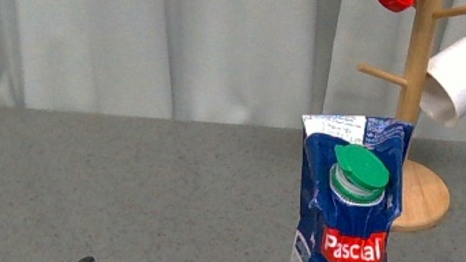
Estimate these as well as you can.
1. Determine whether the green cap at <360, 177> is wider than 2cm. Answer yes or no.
yes
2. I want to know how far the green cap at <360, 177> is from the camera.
around 286mm
